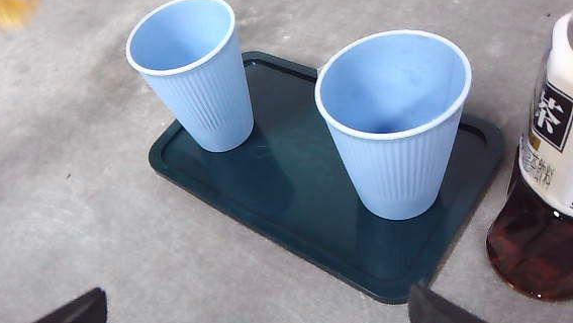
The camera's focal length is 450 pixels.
In distance from the camera, the tray at (282, 182) compared with the bottle at (531, 233) is farther.
To come in line with the gripper, the bottle at (531, 233) has to travel across the image to the left.
Looking at the image, the bottle at (531, 233) is positioned relative to the tray at (282, 182) in this vertical direction: down.
Increasing the gripper's distance from the tray at (282, 182) requires a lateral move to the left.
